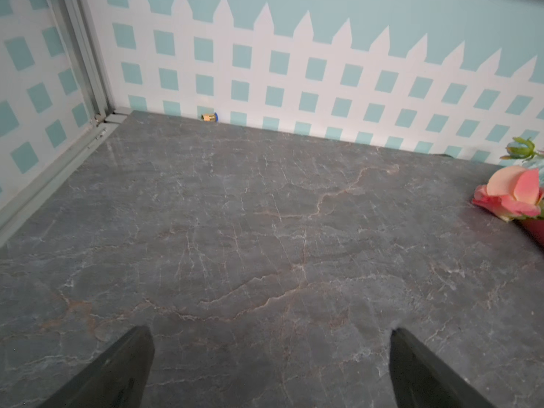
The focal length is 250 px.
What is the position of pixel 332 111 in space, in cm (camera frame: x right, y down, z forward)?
(10.9, -15.5, 44.2)

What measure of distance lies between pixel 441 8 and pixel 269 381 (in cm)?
48.1

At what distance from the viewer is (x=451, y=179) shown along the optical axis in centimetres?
39.2

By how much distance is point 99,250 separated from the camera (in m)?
0.220

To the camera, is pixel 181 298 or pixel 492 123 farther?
pixel 492 123

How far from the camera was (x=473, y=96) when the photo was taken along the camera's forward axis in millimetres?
424

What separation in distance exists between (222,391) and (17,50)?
16.24 inches

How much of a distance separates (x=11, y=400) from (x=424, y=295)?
12.40 inches

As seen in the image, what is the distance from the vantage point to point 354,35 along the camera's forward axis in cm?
37.2

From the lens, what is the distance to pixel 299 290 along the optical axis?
22.2 cm

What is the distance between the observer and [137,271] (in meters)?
0.211

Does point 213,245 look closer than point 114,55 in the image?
Yes

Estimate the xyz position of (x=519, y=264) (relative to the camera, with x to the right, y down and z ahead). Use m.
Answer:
(0.282, 0.065, 0.284)

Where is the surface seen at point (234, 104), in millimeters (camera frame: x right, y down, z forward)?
(-68, -165, 437)

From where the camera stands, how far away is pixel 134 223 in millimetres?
245

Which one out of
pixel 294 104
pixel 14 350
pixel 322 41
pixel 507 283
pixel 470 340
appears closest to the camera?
pixel 14 350

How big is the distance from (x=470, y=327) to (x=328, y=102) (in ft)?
1.152

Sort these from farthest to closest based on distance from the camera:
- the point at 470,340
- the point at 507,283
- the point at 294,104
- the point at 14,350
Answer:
the point at 294,104
the point at 507,283
the point at 470,340
the point at 14,350

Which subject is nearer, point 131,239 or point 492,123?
point 131,239

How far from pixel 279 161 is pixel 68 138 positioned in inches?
13.12

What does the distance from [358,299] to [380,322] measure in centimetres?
2.3

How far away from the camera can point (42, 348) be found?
16.5cm

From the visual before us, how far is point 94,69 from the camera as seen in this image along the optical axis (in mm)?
377
